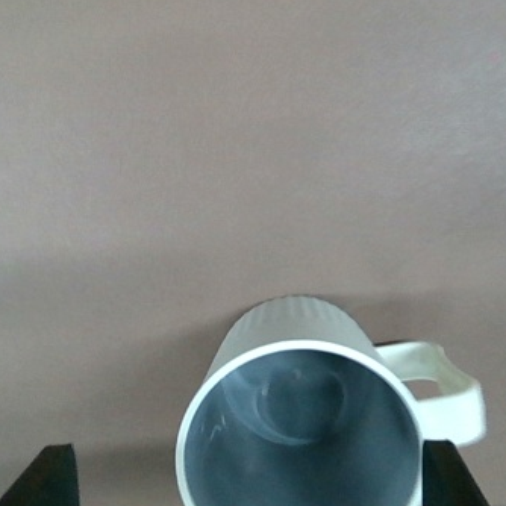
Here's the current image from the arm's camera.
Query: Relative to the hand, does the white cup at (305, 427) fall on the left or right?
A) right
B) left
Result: A) right
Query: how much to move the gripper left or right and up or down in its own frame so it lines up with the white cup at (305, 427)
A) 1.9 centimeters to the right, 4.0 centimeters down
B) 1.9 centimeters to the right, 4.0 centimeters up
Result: A) 1.9 centimeters to the right, 4.0 centimeters down
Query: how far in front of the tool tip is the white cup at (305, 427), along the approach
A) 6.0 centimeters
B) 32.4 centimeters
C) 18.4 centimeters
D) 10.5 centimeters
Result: D) 10.5 centimeters
